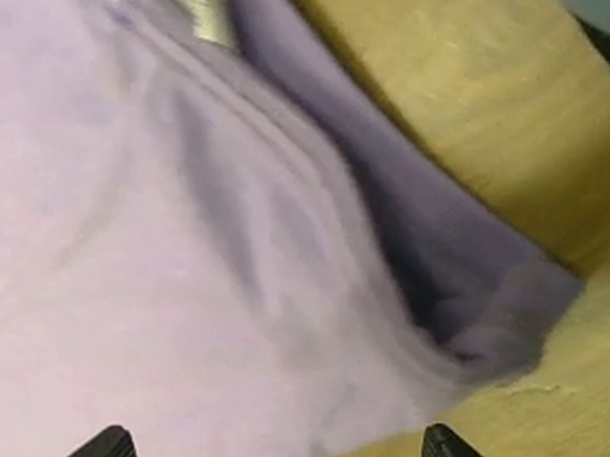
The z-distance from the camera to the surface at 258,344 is 0.22 m.
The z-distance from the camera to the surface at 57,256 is 0.25 m.
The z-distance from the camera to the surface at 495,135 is 0.17 m.
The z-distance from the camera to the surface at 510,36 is 0.16 m.
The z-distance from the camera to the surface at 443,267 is 0.18 m.
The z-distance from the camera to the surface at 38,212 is 0.25 m.
